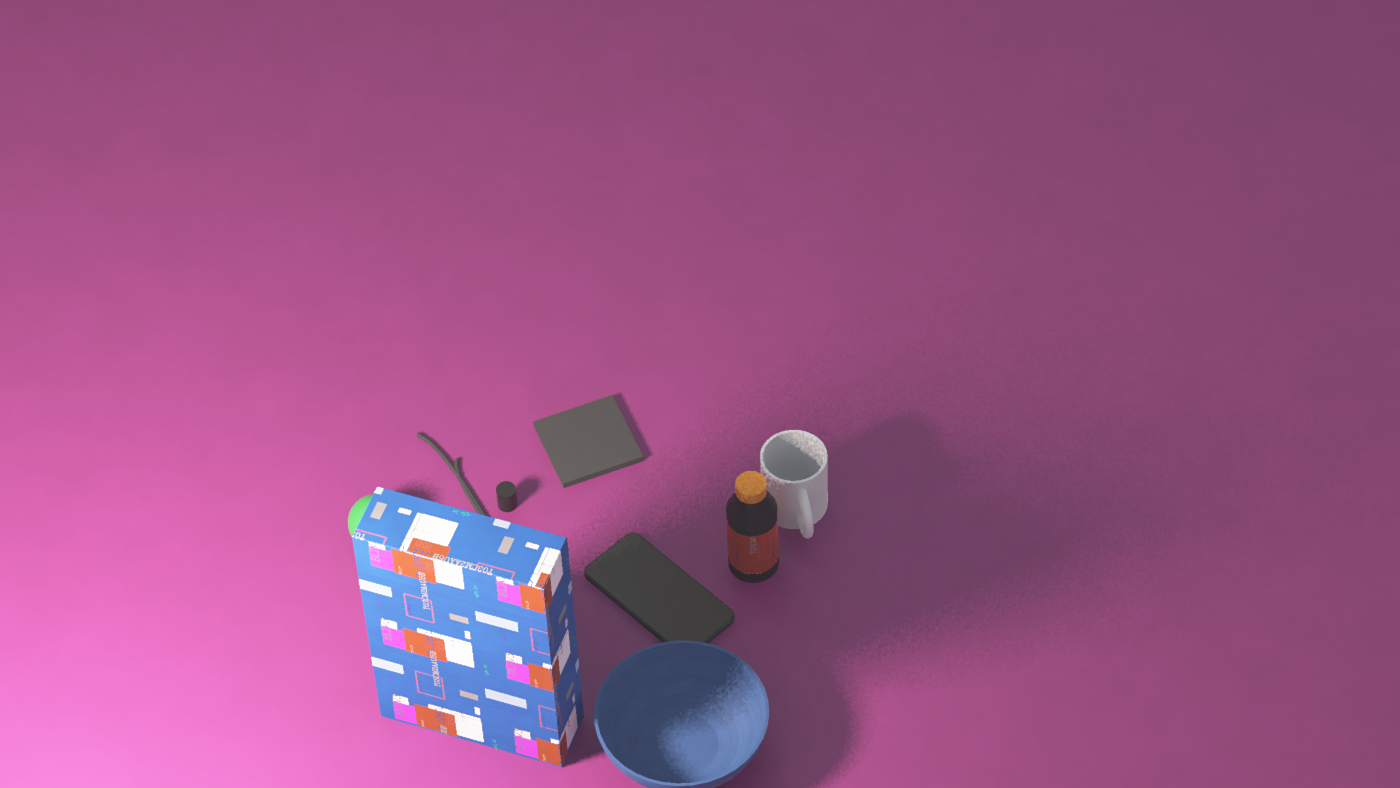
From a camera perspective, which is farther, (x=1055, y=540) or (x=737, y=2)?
(x=737, y=2)

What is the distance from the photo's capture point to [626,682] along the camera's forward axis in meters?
3.95

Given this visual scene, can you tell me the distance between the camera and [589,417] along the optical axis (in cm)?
418.3

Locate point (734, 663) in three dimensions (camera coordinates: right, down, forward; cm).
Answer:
(3.3, 25.7, 393.8)

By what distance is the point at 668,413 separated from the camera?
4.19 metres

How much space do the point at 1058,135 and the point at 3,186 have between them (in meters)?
1.13

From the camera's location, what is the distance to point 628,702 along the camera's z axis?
12.954 ft

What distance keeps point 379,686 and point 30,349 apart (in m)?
0.61

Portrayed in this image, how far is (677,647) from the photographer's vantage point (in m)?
3.95

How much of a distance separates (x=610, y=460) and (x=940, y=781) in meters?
0.50

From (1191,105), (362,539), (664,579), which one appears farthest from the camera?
(1191,105)

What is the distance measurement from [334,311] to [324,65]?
351 mm

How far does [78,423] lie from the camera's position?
4209 millimetres

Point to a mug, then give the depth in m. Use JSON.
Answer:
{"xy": [796, 478], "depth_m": 4.132}

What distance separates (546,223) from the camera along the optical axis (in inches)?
171.55

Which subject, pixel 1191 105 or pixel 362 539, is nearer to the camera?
pixel 362 539

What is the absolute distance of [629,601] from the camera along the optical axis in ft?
13.25

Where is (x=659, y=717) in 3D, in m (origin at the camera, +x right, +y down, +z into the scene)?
(-0.039, 0.310, 3.957)

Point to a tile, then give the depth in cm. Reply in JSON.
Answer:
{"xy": [588, 441], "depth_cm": 416.4}
